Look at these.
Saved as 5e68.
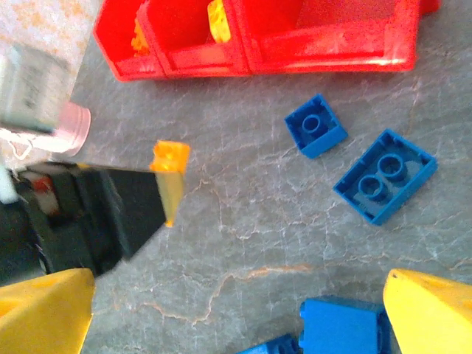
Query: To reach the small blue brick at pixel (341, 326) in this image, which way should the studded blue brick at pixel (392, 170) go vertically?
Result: down
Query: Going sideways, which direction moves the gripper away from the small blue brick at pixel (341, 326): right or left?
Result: left
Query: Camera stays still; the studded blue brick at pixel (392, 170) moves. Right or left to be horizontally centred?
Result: left
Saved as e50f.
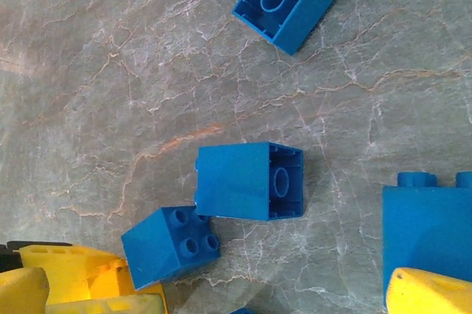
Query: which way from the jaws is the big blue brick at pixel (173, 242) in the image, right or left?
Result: left
